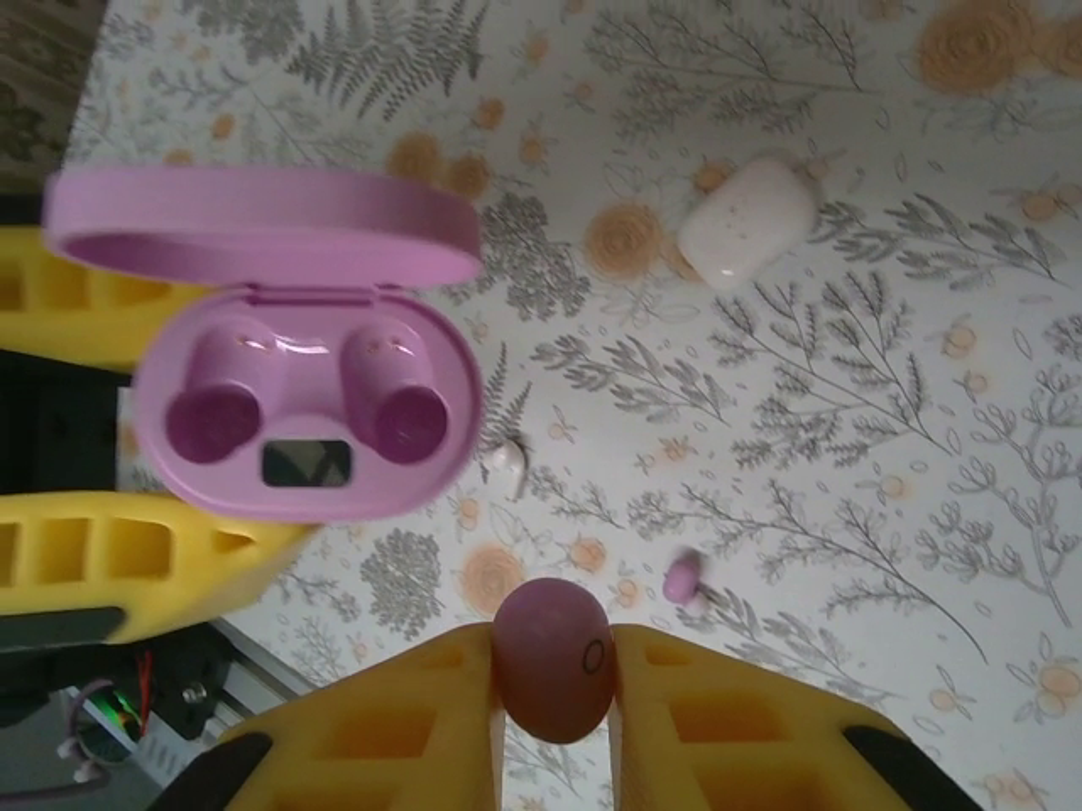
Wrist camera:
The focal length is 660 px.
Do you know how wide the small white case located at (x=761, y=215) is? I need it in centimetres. 5.8 centimetres
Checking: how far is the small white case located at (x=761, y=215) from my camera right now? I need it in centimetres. 29.4 centimetres
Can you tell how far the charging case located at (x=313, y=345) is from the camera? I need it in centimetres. 11.2 centimetres
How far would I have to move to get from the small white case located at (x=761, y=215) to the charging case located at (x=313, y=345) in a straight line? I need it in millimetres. 240 millimetres
